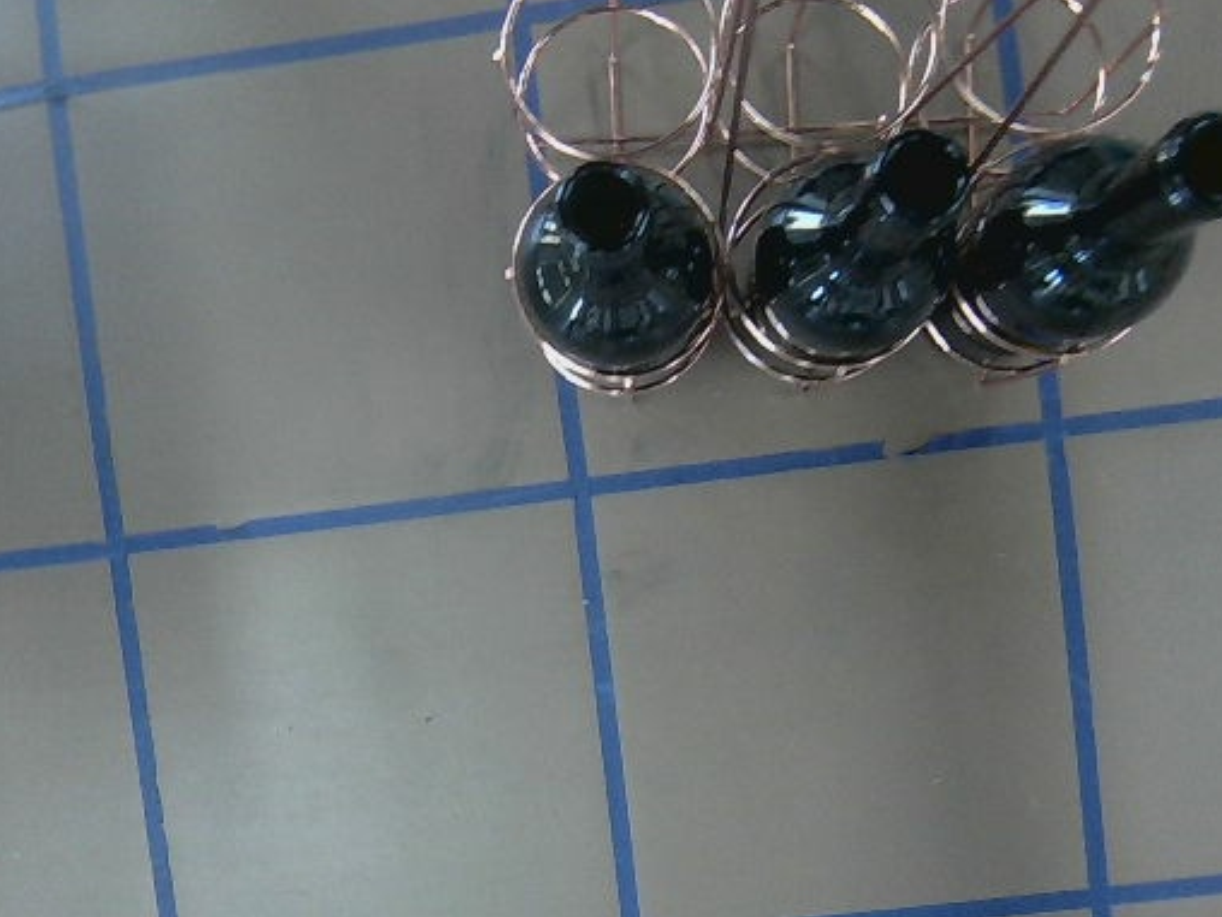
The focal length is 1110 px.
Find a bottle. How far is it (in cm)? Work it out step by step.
Pixel: (1074, 249)
Edges: (1025, 163), (1161, 299)
Apparent span = √((1161 - 1025)² + (299 - 163)²) = 192 px
Actual span ≈ 6.8 cm
Distance from the camera = focal length × actual span / apparent span = 1110 × 6.8 / 192 = 39.3 cm
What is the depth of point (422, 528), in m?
0.574
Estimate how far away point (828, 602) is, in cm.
56.5
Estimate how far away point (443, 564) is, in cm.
57.4
